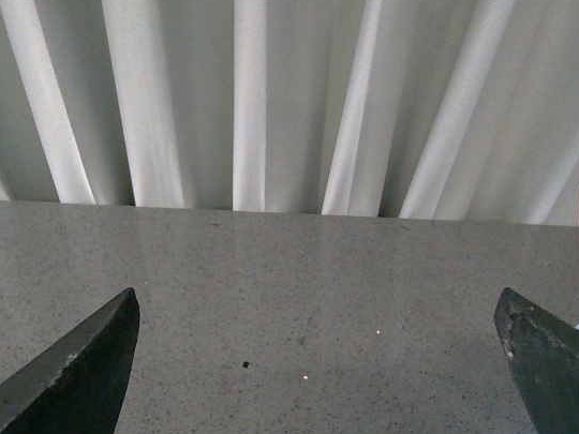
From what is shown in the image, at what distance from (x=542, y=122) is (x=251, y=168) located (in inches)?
16.15

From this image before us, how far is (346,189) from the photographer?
63.2 centimetres

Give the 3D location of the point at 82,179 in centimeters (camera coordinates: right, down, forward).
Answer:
(-30.9, -5.6, 62.3)

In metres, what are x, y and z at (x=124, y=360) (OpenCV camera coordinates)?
(-0.035, 0.030, 0.089)

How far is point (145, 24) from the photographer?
487mm

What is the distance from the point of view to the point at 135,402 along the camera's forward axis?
38.1 centimetres

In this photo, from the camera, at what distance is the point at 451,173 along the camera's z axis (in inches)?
24.51

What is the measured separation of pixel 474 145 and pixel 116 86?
489 mm

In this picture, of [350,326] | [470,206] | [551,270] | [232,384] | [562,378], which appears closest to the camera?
[562,378]

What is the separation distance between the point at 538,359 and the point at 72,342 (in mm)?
90

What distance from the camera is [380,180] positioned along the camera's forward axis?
2.063 ft

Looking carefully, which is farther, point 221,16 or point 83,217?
point 83,217

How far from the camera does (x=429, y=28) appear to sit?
530mm

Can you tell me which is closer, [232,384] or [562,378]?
[562,378]

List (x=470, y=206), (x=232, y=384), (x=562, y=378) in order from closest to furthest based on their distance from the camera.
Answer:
(x=562, y=378)
(x=232, y=384)
(x=470, y=206)

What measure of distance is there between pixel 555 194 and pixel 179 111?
1.810 ft

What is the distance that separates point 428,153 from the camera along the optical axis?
599 mm

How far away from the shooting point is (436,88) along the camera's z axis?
0.570 m

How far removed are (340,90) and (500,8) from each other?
20.2 cm

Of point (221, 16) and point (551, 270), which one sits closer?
point (221, 16)

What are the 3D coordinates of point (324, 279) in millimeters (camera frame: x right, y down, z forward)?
(43, 77, 537)

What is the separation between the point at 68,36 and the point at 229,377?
0.448 m

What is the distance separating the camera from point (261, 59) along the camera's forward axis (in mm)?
508
